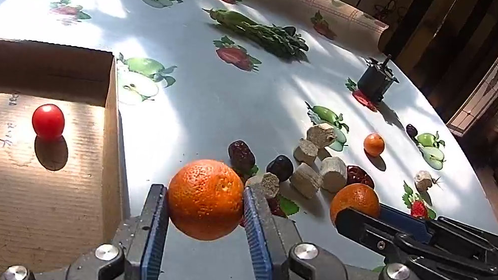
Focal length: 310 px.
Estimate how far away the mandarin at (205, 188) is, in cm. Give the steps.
Real span: about 3.2 cm
Edge pixels: (202, 239), (207, 159)
Apparent span = sqrt((207 - 202)^2 + (239 - 159)^2) = 80 px
Distance = focal length * real span / apparent span = 310 * 3.2 / 80 = 12.4 cm
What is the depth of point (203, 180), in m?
0.12
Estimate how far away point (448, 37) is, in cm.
114.3
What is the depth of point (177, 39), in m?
0.44
